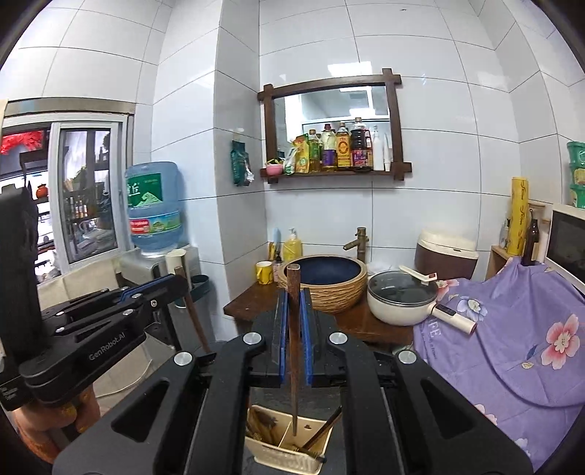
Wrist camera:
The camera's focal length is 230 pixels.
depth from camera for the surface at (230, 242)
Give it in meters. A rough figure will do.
about 1.01 m

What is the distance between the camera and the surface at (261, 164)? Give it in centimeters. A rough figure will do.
about 122 cm

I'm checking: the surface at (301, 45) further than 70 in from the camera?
no

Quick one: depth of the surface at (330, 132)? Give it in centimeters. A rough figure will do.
about 99 cm

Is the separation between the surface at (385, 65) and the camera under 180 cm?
yes

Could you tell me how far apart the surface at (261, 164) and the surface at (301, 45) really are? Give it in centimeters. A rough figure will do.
about 79 cm

